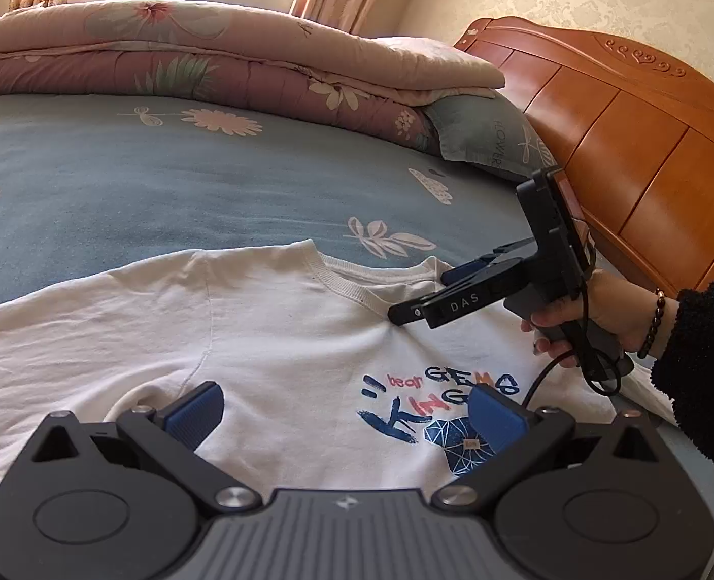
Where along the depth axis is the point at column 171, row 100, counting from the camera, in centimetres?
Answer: 62 cm
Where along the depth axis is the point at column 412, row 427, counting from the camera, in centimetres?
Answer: 24 cm
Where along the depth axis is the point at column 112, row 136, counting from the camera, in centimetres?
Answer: 42 cm
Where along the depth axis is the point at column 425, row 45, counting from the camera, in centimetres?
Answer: 92 cm
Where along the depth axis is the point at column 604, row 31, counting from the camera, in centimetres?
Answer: 90 cm
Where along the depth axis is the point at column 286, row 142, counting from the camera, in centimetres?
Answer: 61 cm
